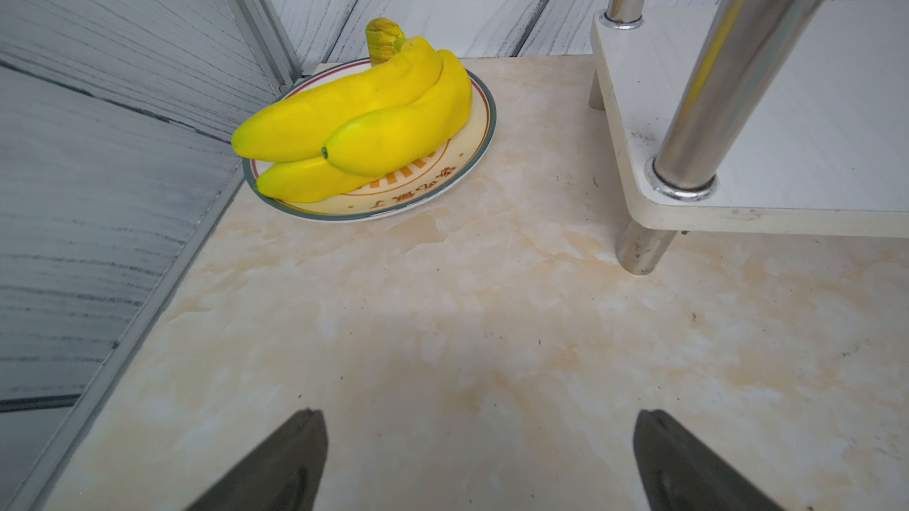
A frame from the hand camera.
[INFO] the plate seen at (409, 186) distance along gripper axis: 0.162 metres.
[INFO] lateral correction for the plate: Left.
[INFO] hand-cam up/down offset from the tool axis to the plate: Up by 0.007 metres.
